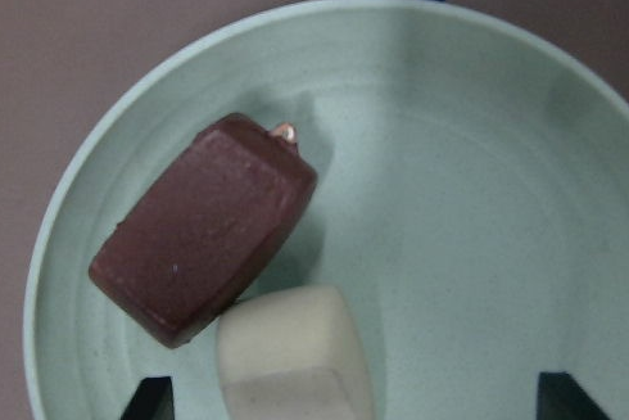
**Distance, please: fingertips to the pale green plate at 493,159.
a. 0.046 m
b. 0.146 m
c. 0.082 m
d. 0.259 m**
c.

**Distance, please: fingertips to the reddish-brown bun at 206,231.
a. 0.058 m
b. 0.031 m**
a.

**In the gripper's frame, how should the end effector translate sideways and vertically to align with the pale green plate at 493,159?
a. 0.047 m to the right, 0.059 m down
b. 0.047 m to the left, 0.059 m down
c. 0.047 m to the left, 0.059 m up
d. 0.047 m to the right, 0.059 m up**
d.

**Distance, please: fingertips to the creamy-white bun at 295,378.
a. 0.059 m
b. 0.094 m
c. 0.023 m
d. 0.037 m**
c.

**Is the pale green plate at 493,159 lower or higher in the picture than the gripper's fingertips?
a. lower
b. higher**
b.

